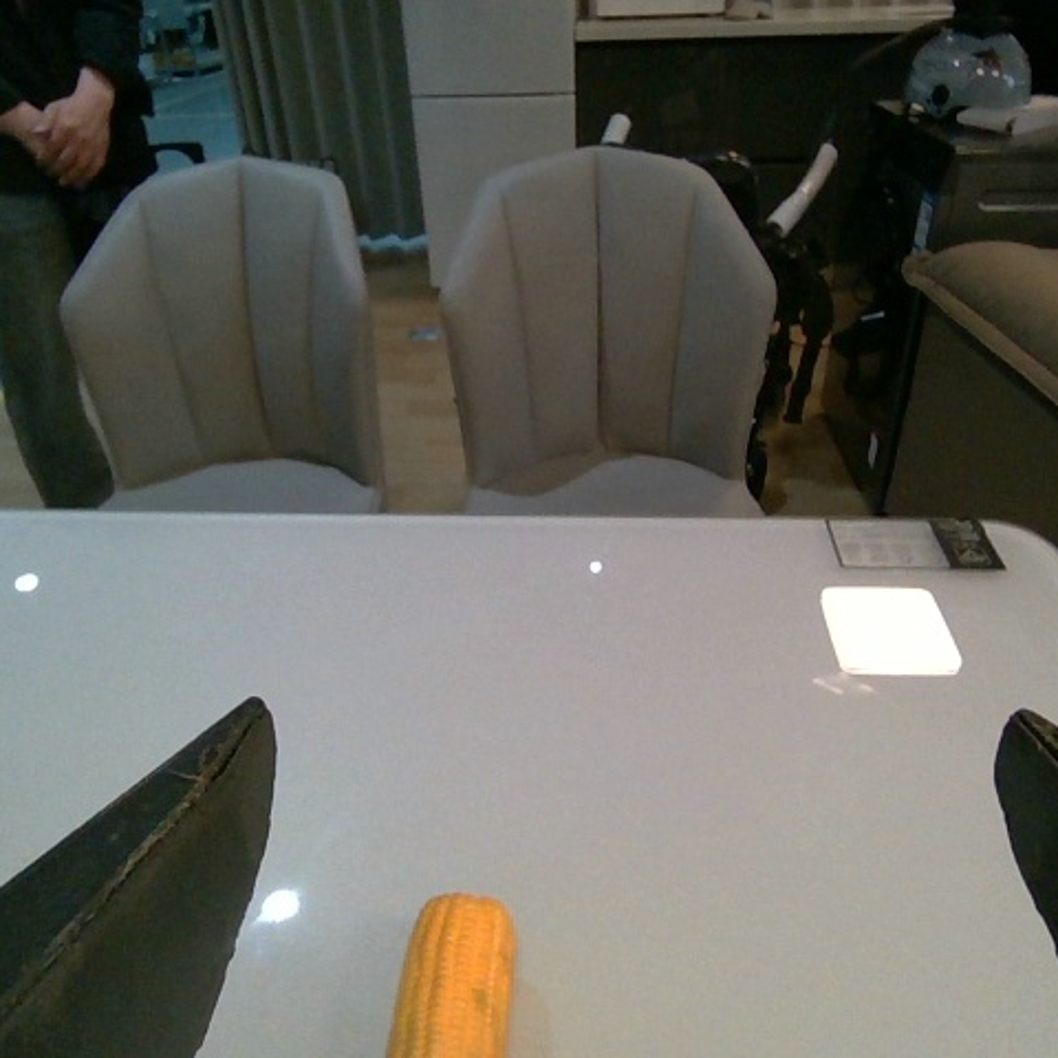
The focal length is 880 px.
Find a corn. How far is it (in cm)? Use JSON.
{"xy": [455, 979], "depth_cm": 36.2}
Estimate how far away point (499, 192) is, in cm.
108.0
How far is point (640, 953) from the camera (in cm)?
44.1
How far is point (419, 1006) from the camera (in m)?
0.353
